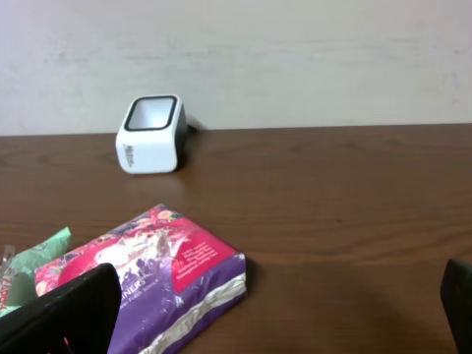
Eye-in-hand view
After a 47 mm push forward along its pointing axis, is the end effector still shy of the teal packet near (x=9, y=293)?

Yes.

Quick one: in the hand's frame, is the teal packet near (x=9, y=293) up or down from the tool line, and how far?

Down 115 mm.

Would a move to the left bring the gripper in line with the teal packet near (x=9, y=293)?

Yes.

